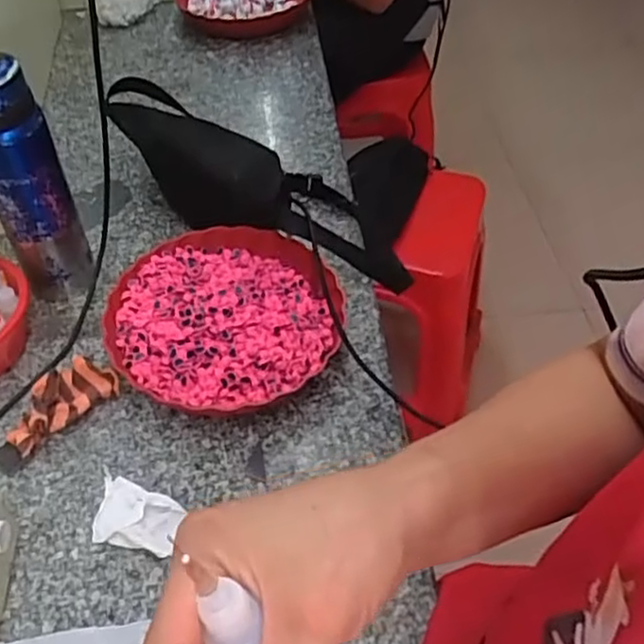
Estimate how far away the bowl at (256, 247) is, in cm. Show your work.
Edges: (104, 308), (344, 308)
Physical span ~ 25.3 cm
Span in the image = 344 - 104 = 240 px
Focal length ~ 690 px
Distance = focal length * physical span / span in the image = 690 * 25.3 / 240 = 72.7 cm
